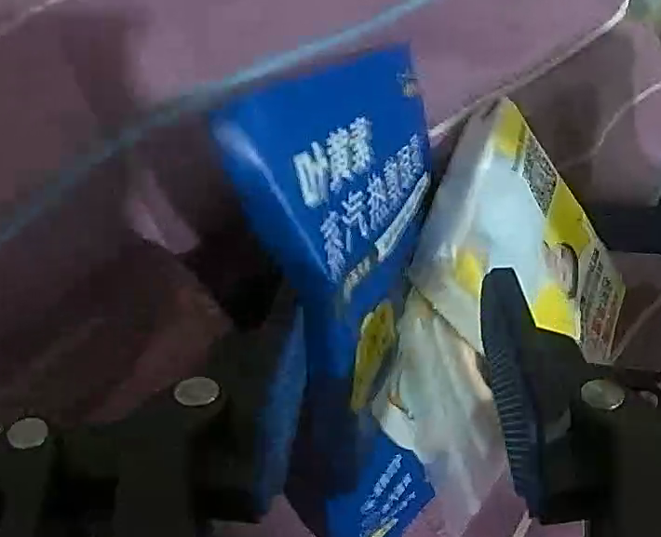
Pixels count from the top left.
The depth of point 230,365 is 9.5 cm.
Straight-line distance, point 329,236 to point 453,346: 5.6 cm.
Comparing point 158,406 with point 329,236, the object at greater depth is point 329,236.
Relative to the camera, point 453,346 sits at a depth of 14.7 cm.
